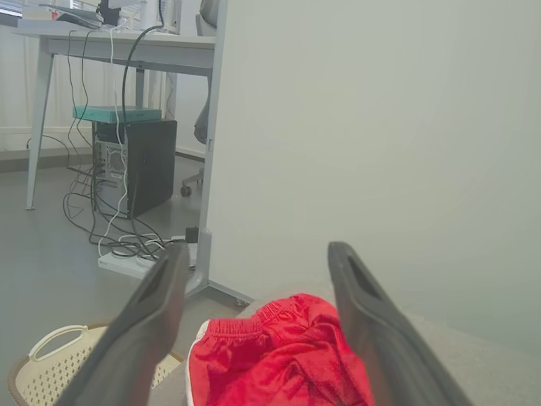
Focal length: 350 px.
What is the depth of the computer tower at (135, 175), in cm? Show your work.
True size ≈ 45.4 cm
Opposite edges: (134, 121), (136, 215)
Size in the image = √((136 − 134)² + (215 − 121)²) = 94 px
Distance from the camera = focal length × true size ÷ size in the image = 350 × 45.4 ÷ 94 = 169.0 cm
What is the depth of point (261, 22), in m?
0.795
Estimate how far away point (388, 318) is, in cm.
7.5
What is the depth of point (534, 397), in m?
0.343
